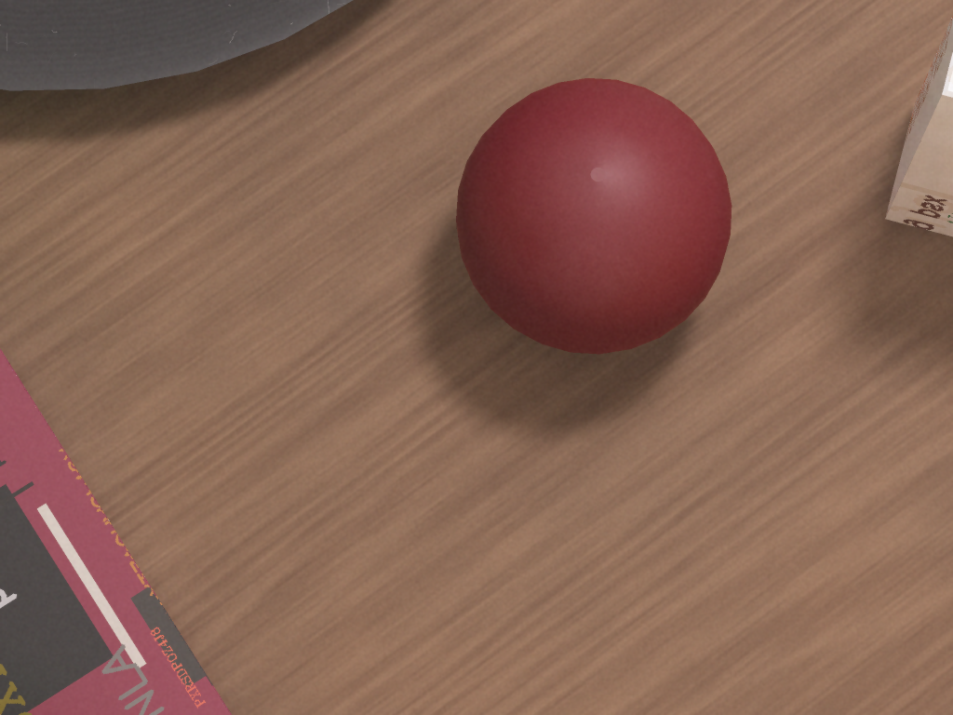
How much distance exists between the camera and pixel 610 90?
1.849ft

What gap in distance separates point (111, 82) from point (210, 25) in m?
0.025

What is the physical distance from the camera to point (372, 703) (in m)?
0.582

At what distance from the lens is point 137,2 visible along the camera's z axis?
1.985 ft

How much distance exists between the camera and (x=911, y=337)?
60.0 cm

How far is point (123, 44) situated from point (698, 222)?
13.3cm

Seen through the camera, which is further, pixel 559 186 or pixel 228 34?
pixel 228 34

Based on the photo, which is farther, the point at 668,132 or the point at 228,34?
the point at 228,34

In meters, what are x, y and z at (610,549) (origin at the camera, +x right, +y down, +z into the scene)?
(0.028, 0.040, 0.589)

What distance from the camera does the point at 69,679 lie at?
567 millimetres

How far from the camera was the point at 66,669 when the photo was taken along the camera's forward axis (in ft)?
1.863

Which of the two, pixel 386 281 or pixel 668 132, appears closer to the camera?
pixel 668 132

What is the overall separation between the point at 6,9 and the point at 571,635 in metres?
0.181

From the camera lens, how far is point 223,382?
1.964ft

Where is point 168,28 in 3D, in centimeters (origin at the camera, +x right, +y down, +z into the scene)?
(-6.6, -7.1, 60.0)

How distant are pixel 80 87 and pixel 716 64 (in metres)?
0.139

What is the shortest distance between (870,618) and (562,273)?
102 mm

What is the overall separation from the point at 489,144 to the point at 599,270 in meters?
0.036

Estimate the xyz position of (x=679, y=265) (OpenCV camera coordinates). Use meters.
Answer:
(0.040, -0.018, 0.557)

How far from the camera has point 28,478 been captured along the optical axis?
578 millimetres

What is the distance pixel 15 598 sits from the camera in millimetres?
571
